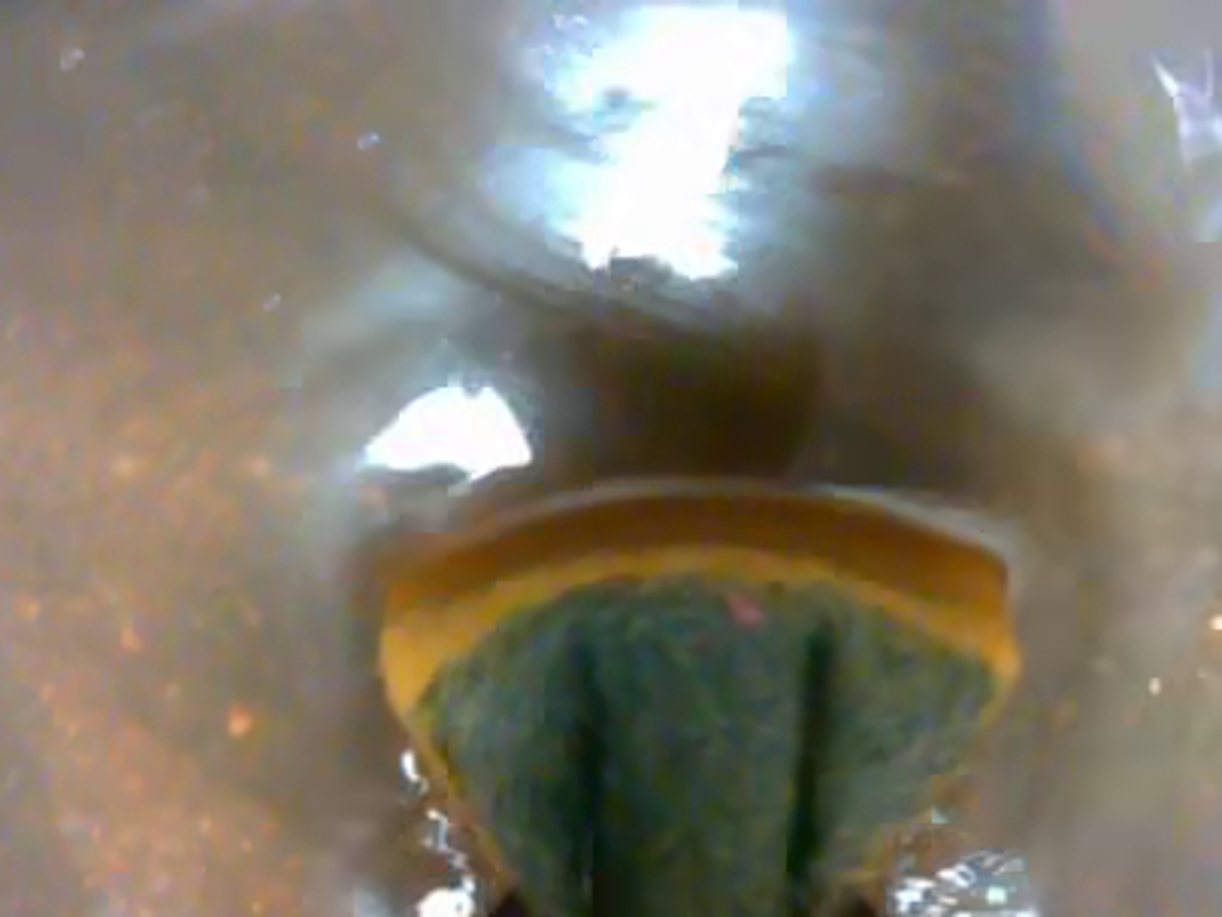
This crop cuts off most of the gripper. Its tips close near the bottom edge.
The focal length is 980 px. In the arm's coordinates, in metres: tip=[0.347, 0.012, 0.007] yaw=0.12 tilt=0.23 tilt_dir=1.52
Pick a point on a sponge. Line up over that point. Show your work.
Sponge: pixel (691, 755)
Where the gripper would land: (679, 901)
Offset right in the image: about 0.001 m
Offset up in the image: about 0.021 m
Image right, in the arm's axes = (cos(yaw), sin(yaw)) = (cos(0.12), sin(0.12)) = (0.993, 0.120)
Image up, in the arm's axes = (-sin(yaw), cos(yaw)) = (-0.120, 0.993)
Move = offset right * image right + offset up * image up = 0.001 * (0.993, 0.120) + 0.021 * (-0.120, 0.993) = (-0.002, 0.021) m
Goal = tip + move = (0.347, 0.012) + (-0.002, 0.021) = (0.345, 0.033) m
Length of the move = sqrt((-0.002)^2 + 0.021^2) = 0.021 m
Lined up before the move (within 0.02 m)? 0.021 >= 0.02, so no
